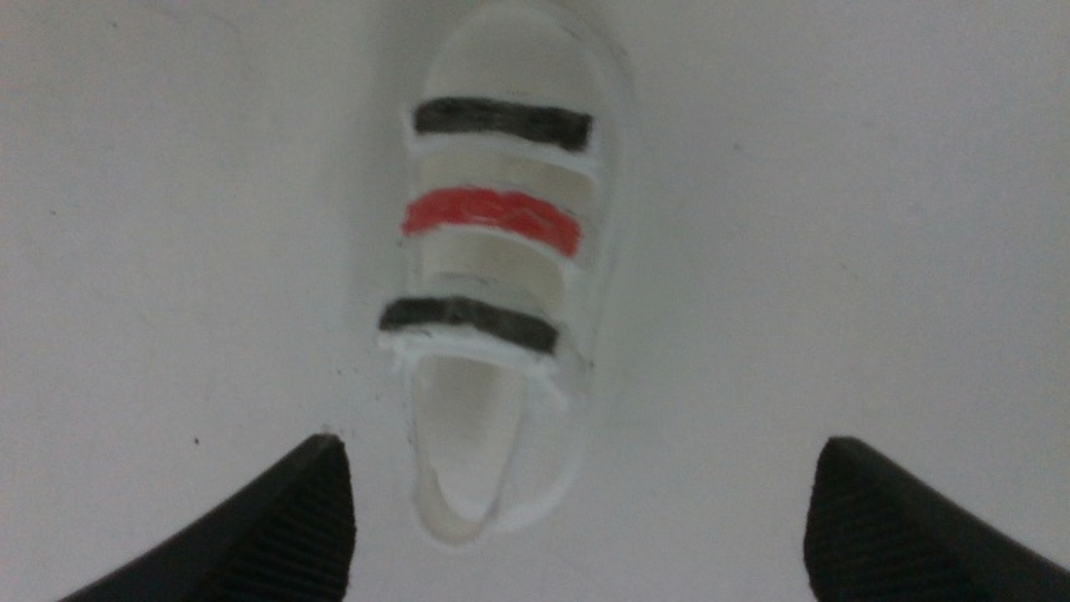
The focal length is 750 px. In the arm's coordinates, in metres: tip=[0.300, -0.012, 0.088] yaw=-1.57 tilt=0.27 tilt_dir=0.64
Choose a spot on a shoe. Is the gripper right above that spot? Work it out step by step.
Shoe: pixel (499, 266)
Going straight down, the gripper lands at: (607, 384)
Gap right in the picture ≈ -0.019 m
Gap up in the picture ≈ 0.035 m
Picture right, in the arm's axes = (cos(yaw), sin(yaw)) = (cos(-1.57), sin(-1.57)) = (0.001, -1.000)
Picture up, in the arm's axes = (-sin(yaw), cos(yaw)) = (1.000, 0.001)
Move = gap right * picture right + gap up * picture up = -0.019 * (0.001, -1.000) + 0.035 * (1.000, 0.001) = (0.035, 0.019) m
New position = tip + move = (0.300, -0.012) + (0.035, 0.019) = (0.335, 0.007) m
Distance to move = sqrt(0.035^2 + 0.019^2) = 0.040 m
Lined up (within 0.02 m)? 0.040 >= 0.02, so no
